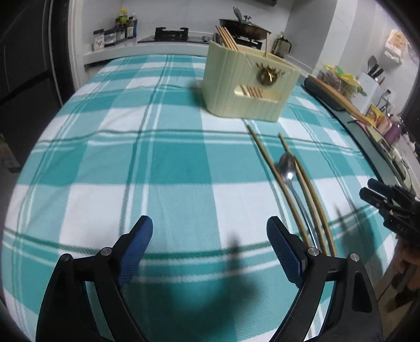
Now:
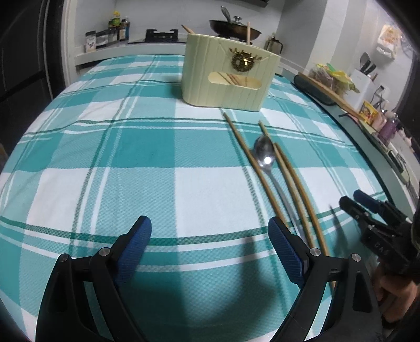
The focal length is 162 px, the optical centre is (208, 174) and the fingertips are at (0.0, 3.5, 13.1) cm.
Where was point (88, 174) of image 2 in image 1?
[126, 190]
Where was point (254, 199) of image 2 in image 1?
[280, 212]
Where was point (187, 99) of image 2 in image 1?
[211, 109]
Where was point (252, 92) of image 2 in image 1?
[273, 104]
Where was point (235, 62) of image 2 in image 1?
[260, 77]
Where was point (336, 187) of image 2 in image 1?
[344, 196]
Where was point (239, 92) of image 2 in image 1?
[262, 104]
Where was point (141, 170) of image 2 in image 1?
[181, 187]
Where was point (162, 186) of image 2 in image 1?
[203, 204]
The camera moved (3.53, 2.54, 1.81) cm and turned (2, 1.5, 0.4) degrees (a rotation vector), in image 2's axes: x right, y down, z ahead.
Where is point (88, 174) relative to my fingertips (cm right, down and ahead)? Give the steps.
Match in image 1: (126, 190)
Lens distortion: too large to triangulate
Estimated depth ≈ 14.0 cm
Right of the camera ≈ -12.9 cm
Down from the camera ≈ 0.0 cm
Offset = (right, down, depth) − fingertips = (-12.9, 0.0, 14.0) − (0.0, 3.5, 13.1) = (-12.9, -3.5, 0.9) cm
Between the fingers? no
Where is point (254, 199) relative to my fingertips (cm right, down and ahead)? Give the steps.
Match in image 1: (280, 212)
Lens distortion: too large to triangulate
Estimated depth ≈ 16.0 cm
Right of the camera ≈ 4.7 cm
Down from the camera ≈ 2.7 cm
Offset = (right, down, depth) − fingertips = (4.7, 2.7, 16.0) − (0.0, 3.5, 13.1) = (4.7, -0.8, 2.9) cm
Between the fingers? no
